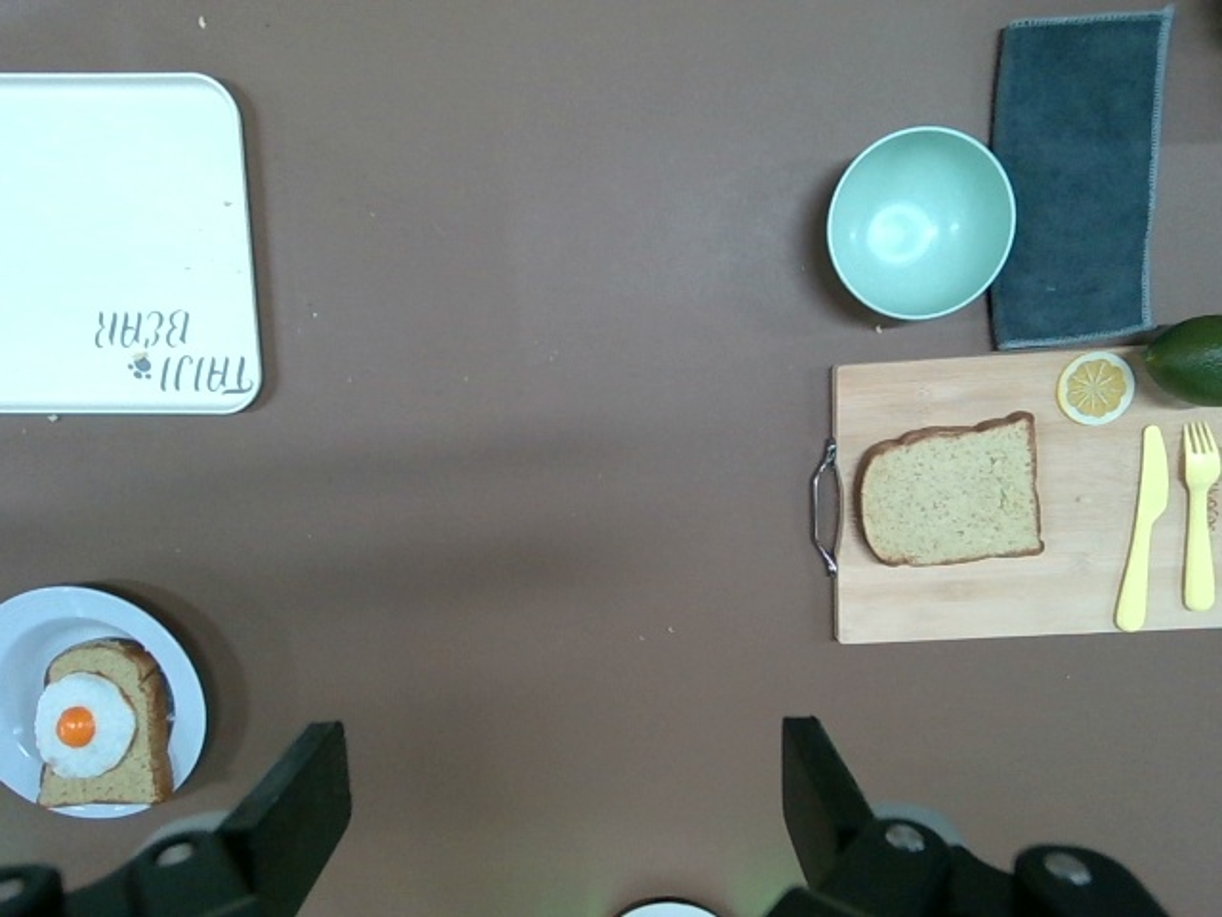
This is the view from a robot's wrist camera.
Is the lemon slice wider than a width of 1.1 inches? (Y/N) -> Y
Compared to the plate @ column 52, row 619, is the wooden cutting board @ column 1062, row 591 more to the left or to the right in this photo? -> Right
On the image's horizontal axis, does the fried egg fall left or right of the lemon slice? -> Left
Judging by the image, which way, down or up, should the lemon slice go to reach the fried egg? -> Down
